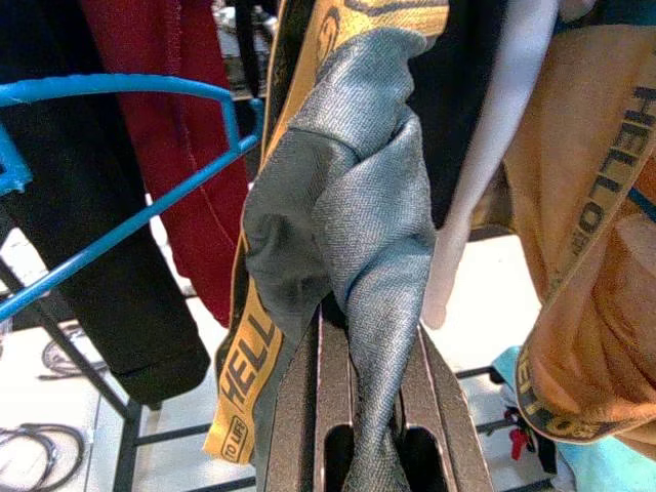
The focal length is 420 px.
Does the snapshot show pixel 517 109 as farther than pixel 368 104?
Yes

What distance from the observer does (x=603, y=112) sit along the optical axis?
9.86 inches

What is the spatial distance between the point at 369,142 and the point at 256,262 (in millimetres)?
54

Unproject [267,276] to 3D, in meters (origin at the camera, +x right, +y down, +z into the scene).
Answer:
(-0.018, 0.009, 0.119)

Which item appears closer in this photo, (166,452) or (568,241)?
(568,241)

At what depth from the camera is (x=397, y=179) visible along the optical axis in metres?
0.079

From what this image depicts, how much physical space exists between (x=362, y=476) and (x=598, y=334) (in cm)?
24.5

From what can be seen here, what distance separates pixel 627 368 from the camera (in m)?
0.234

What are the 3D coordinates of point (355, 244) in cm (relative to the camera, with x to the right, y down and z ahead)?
(0.4, 0.0, 7.5)

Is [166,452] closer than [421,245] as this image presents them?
No

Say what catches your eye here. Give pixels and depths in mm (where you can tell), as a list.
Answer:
- orange cloth (575, 277): 266 mm
- blue hanger (131, 226)
- black garment (123, 297)
- dark red shirt (164, 122)
- white tiled floor (77, 400)
- black rack bar (128, 451): 778 mm

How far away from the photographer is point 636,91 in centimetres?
23.4

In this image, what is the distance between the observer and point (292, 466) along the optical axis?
6.5 cm

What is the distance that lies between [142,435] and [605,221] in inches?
36.78

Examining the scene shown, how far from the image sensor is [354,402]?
69 millimetres

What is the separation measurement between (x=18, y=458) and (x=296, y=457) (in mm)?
1071

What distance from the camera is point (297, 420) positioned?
0.068 meters

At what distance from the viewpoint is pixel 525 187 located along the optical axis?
316 mm
